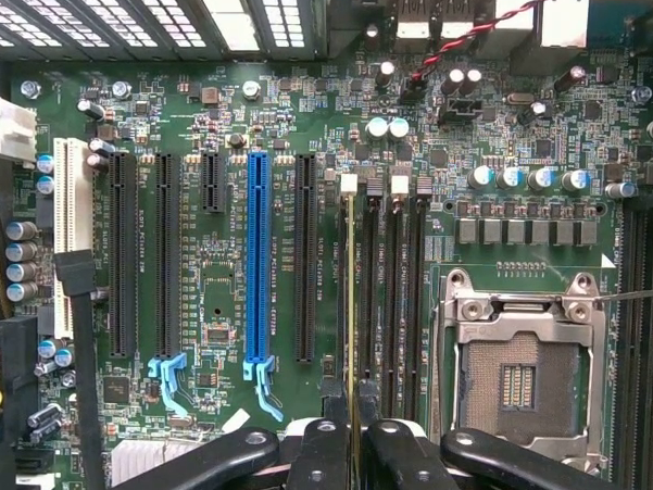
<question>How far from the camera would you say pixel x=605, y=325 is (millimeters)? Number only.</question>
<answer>189</answer>
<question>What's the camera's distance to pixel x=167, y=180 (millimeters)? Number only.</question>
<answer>183</answer>
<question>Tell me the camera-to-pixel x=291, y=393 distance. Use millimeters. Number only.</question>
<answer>193</answer>
